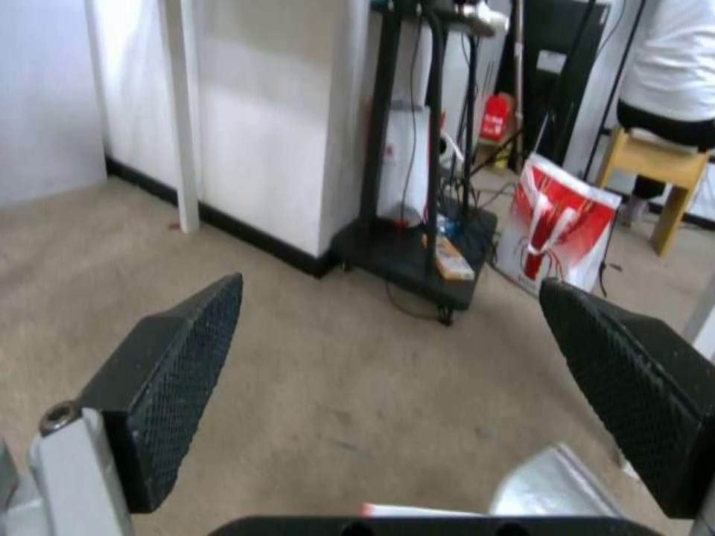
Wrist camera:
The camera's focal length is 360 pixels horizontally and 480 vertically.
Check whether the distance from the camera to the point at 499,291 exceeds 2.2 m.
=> No
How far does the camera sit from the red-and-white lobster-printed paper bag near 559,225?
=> Maybe 1.095 m.
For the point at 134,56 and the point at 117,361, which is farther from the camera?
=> The point at 134,56 is deeper.
